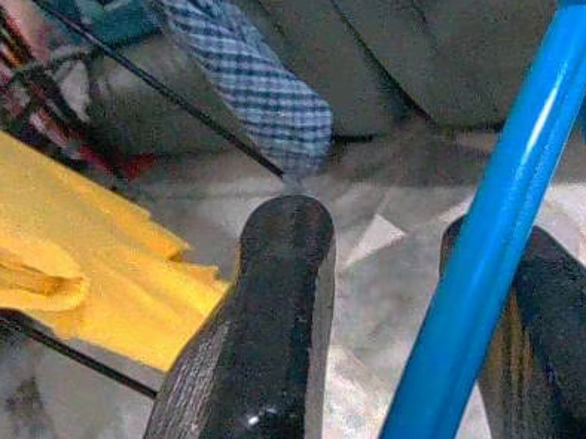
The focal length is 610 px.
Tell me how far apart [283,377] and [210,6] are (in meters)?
0.71

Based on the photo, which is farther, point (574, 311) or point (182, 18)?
point (182, 18)

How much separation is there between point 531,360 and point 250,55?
0.68 m

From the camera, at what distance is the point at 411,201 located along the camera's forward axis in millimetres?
1192

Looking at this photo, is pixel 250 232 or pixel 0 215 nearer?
pixel 250 232

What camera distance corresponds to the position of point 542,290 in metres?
0.07

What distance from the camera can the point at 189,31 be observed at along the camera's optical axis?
674 millimetres

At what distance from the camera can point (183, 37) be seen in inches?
26.61

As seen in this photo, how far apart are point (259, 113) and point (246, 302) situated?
0.68 meters

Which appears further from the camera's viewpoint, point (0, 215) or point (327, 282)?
point (0, 215)

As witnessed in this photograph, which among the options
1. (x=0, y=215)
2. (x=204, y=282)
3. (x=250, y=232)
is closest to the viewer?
(x=250, y=232)

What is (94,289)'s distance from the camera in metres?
0.60

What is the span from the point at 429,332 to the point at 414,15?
92.6 centimetres

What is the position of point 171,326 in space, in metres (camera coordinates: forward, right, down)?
(0.691, -0.132, 0.118)

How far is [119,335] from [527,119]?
23.41 inches

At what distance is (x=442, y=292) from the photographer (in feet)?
0.24

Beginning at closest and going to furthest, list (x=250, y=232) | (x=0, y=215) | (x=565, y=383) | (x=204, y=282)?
1. (x=565, y=383)
2. (x=250, y=232)
3. (x=0, y=215)
4. (x=204, y=282)

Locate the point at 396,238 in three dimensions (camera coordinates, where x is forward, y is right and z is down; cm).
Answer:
(116.1, 20.2, 3.8)

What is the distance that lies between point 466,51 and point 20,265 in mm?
695

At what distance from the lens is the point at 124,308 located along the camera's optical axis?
0.62 meters

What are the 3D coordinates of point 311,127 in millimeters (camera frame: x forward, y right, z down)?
(762, 25, -116)

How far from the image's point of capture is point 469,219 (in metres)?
0.07

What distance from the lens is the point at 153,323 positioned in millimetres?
665
